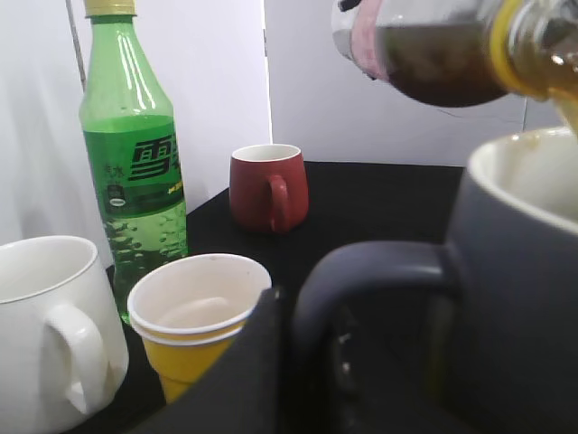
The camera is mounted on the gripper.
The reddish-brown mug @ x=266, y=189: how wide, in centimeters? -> 8.7
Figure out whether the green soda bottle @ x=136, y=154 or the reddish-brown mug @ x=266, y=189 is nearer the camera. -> green soda bottle
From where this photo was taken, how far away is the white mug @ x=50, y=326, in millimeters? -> 241
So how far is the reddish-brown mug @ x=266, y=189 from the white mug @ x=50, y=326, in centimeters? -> 25.7
